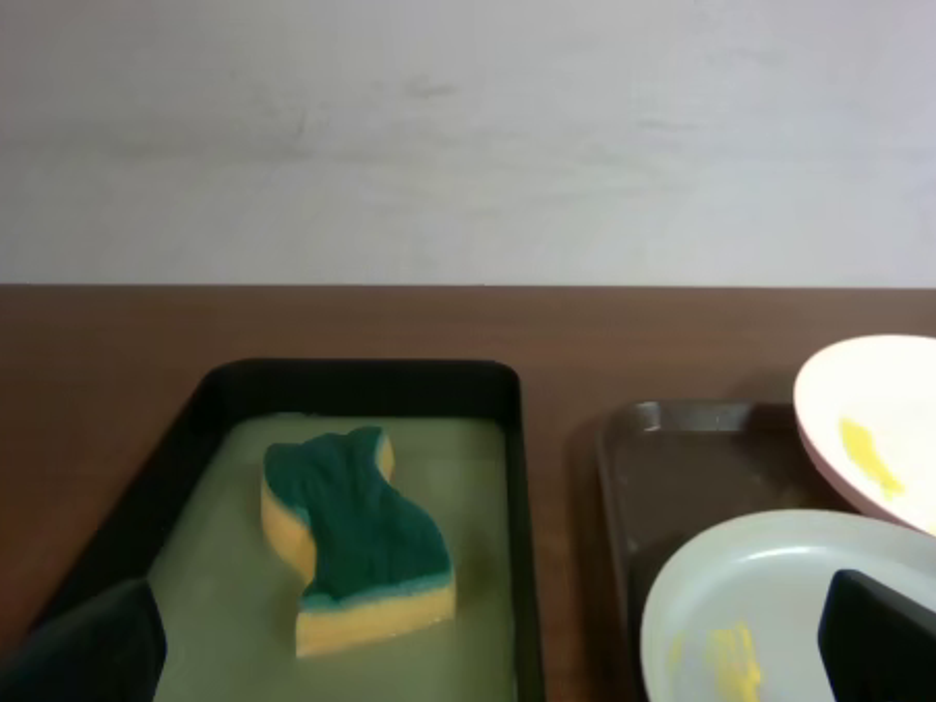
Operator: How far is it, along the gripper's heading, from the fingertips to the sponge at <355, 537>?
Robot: ~16.5 cm
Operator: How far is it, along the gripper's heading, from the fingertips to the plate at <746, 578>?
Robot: ~17.4 cm
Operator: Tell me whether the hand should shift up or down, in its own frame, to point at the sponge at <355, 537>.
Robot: down
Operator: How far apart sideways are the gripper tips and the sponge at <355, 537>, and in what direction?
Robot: left by 6.2 cm
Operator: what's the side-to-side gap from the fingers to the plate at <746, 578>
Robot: right by 12.0 cm
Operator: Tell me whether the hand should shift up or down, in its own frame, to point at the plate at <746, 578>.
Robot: down
